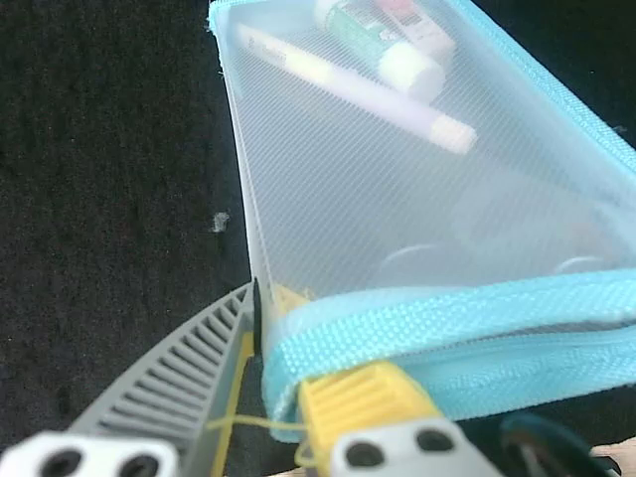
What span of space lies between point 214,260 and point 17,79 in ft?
0.617

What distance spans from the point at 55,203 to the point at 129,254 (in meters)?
0.063

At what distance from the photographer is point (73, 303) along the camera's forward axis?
0.270 metres

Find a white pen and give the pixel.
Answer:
(358,89)

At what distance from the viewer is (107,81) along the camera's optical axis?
29.6 centimetres

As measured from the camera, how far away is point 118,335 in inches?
10.45

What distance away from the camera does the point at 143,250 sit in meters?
0.272

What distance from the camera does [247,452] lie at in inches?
9.30

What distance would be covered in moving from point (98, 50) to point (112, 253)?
13.9 centimetres

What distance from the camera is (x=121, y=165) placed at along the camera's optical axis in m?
0.287

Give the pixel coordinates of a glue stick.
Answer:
[383, 45]

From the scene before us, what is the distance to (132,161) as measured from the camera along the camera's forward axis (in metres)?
0.287

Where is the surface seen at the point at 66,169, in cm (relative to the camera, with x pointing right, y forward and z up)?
(-16.1, 28.9, 4.5)

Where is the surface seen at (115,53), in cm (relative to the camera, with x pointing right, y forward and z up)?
(-13.4, 29.9, 12.4)

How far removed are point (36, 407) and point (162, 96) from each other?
0.205 meters

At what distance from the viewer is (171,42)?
0.293 metres
